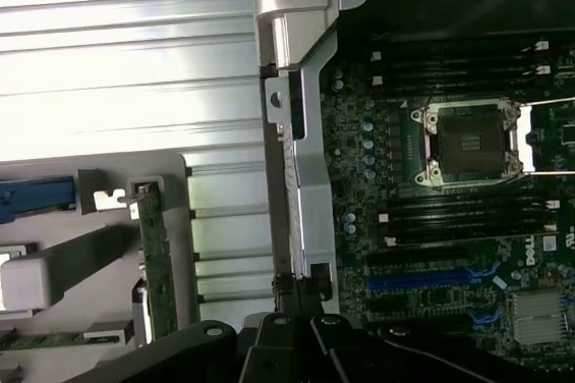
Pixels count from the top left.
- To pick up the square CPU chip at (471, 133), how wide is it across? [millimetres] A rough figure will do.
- approx. 58 millimetres
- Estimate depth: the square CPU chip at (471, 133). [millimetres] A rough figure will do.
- approx. 347 millimetres
